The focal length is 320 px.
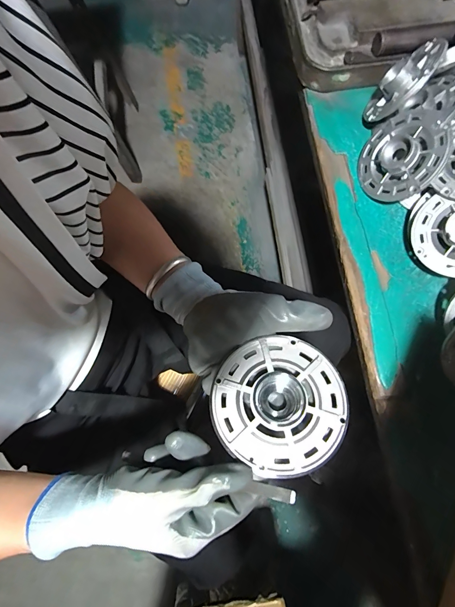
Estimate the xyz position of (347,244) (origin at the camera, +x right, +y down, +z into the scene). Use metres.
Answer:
(0.165, -0.081, 0.439)

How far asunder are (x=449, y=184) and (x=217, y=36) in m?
1.49

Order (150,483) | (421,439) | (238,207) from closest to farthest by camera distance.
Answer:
(150,483) → (421,439) → (238,207)

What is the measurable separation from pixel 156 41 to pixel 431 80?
141.2 cm

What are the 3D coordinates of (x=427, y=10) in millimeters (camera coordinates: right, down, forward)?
(277, -405, 447)

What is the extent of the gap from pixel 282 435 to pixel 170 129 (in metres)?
1.36

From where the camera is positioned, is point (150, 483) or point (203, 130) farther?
point (203, 130)

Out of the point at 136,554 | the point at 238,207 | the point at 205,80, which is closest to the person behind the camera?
the point at 136,554

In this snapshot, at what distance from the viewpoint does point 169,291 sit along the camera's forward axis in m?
0.31

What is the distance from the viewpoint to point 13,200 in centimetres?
18.7

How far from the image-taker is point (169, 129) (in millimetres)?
1311

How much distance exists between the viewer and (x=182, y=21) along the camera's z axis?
145.2cm

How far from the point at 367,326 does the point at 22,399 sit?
391 millimetres

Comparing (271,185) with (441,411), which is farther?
(271,185)

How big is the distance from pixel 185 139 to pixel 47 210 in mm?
1235

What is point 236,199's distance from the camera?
1.21 metres

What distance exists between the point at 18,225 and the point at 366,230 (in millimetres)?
406

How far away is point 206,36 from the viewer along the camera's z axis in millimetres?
1423

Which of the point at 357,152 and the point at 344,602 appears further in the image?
the point at 344,602

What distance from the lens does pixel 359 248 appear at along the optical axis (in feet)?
1.43

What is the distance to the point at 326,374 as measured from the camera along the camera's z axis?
0.27 m

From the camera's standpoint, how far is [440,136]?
38.3cm

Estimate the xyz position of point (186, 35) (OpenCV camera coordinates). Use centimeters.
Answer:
(-17.9, -118.2, 142.6)
